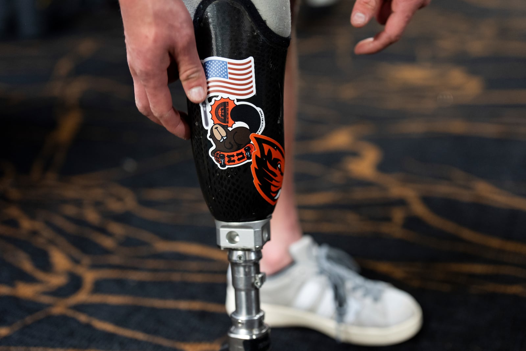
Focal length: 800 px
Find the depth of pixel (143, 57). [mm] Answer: 766mm.
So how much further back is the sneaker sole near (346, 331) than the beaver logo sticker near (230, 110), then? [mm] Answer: 228mm.
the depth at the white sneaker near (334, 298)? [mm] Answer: 1040mm.
